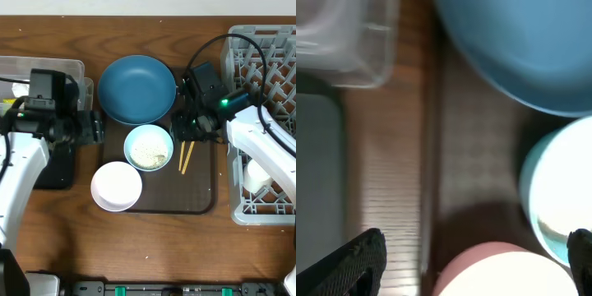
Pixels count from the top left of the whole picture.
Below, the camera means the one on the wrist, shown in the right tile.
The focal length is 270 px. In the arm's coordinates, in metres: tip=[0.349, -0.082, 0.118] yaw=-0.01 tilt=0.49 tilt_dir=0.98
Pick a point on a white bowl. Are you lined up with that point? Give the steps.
White bowl: pixel (507, 275)
Going straight down, the gripper lands at: (431, 182)
Gap right in the image ≈ 0.049 m
Gap up in the image ≈ -0.061 m
Image right, in the arm's axes = (cos(yaw), sin(yaw)) = (cos(-0.01), sin(-0.01)) = (1.000, -0.010)
Image up, in the arm's axes = (-sin(yaw), cos(yaw)) = (0.010, 1.000)
Move = gap right * image right + gap up * image up = 0.049 * (1.000, -0.010) + (-0.061) * (0.010, 1.000) = (0.048, -0.061) m
Target = tip + move = (0.349, -0.082) + (0.048, -0.061) = (0.397, -0.143) m
Length of the move = sqrt(0.048^2 + (-0.061)^2) = 0.078 m
Lined up (within 0.02 m)? 0.078 >= 0.02, so no
